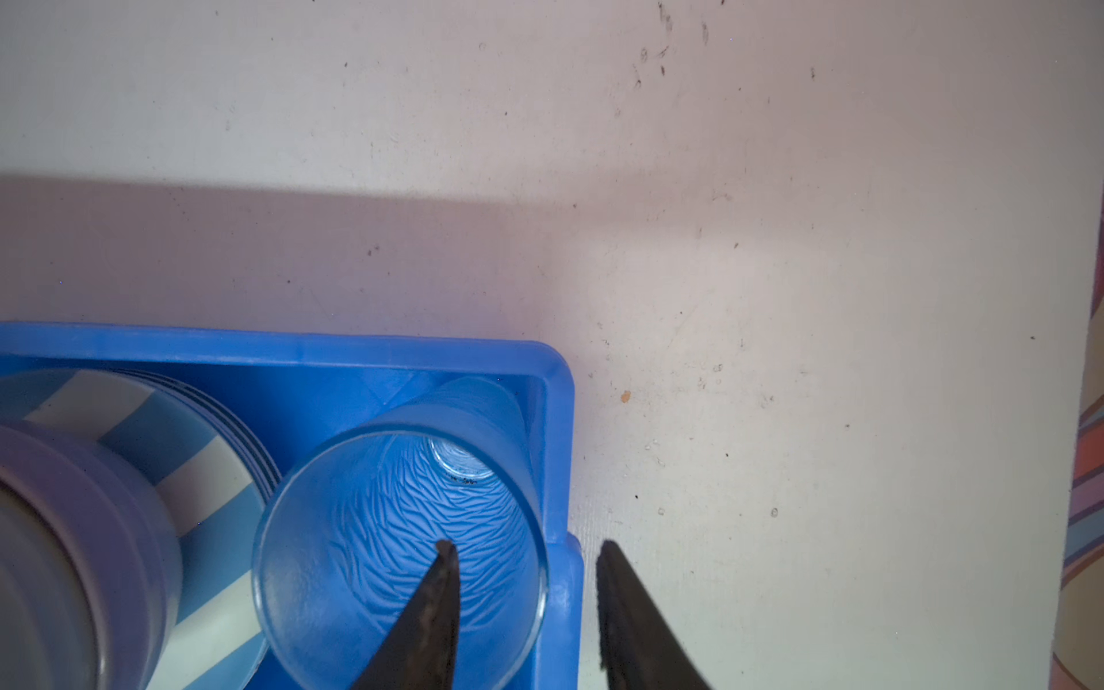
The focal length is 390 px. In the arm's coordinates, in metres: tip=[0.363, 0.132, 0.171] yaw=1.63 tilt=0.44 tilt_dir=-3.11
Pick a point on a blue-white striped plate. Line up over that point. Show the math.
Blue-white striped plate: pixel (109, 408)
Going straight down, the gripper lands at: (525, 534)
Error right in the image ≈ -0.209 m
Error up in the image ≈ 0.018 m
Image right, in the arm's axes = (cos(yaw), sin(yaw)) = (cos(1.63), sin(1.63)) = (-0.059, 0.998)
Image up, in the arm's axes = (-sin(yaw), cos(yaw)) = (-0.998, -0.059)
Move = error right × image right + error up × image up = -0.209 × (-0.059, 0.998) + 0.018 × (-0.998, -0.059) = (-0.006, -0.210) m
Target = tip + move = (0.363, 0.132) + (-0.006, -0.210) = (0.357, -0.078) m
Distance to move = √((-0.006)² + (-0.210)²) = 0.210 m
Already lined up (within 0.02 m)? 0.210 ≥ 0.02, so no
